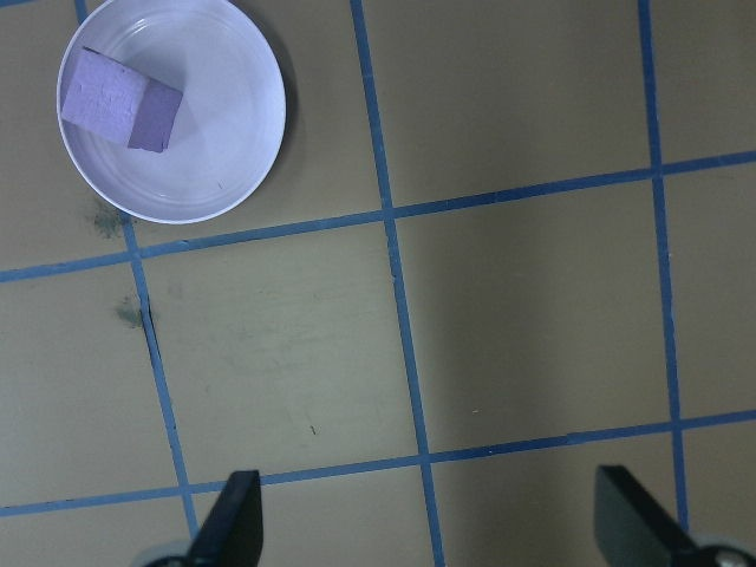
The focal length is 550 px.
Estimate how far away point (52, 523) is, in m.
0.554
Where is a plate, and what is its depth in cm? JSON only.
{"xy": [197, 46], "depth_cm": 47.8}
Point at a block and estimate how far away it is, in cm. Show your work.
Position in the image: (113, 100)
Endpoints: (105, 138), (136, 71)
Size in pixels = √((136 − 105)² + (138 − 71)²) = 74 px
Real size ≈ 5.8 cm
Distance = focal length × real size / size in pixels = 550 × 5.8 / 74 = 43.1 cm
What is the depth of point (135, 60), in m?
0.481
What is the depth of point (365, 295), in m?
0.509
